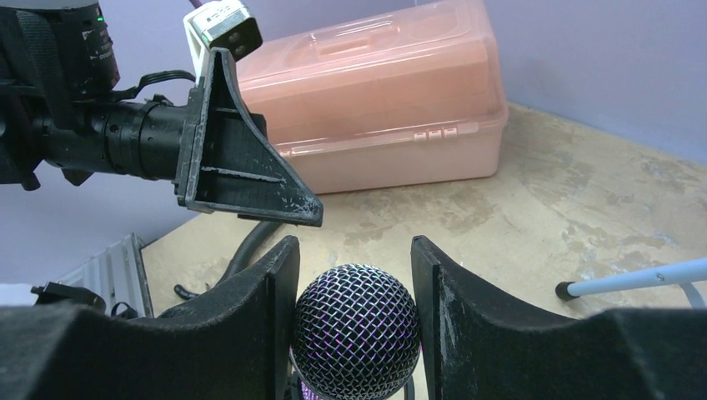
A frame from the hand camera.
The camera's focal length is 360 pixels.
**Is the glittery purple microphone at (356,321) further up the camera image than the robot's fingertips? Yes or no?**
No.

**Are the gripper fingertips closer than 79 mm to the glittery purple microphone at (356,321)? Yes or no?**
Yes.

